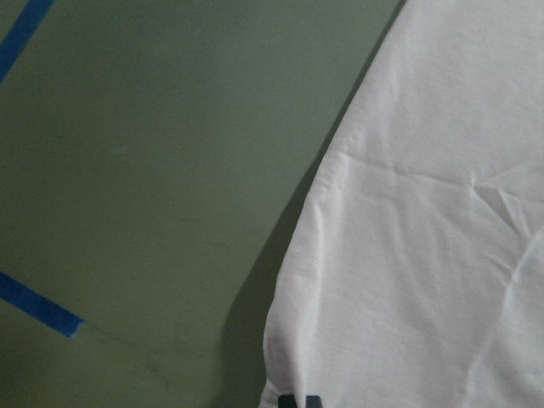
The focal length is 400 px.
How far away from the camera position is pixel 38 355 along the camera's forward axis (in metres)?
0.175

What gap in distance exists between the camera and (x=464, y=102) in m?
0.186

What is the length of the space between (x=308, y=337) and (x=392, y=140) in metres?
0.098

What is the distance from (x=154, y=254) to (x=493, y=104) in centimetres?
17.3

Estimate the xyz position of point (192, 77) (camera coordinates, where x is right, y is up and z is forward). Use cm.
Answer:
(-3.7, 6.0, 18.4)

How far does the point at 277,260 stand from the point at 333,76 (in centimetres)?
9.0

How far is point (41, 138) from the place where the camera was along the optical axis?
18.1cm

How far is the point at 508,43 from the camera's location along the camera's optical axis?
0.188m

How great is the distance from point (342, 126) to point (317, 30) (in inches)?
1.85

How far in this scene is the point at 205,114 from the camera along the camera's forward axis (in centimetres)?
18.3

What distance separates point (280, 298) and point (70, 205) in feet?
0.341

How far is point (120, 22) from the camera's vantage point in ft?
0.604

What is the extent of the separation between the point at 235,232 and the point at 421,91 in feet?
0.358

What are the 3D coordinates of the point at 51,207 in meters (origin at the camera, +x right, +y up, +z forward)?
(-0.100, -0.001, 0.179)

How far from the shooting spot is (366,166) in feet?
0.602

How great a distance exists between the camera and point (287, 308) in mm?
173

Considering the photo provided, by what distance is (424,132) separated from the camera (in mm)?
185

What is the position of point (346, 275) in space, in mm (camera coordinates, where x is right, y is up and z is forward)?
(34, -32, 181)
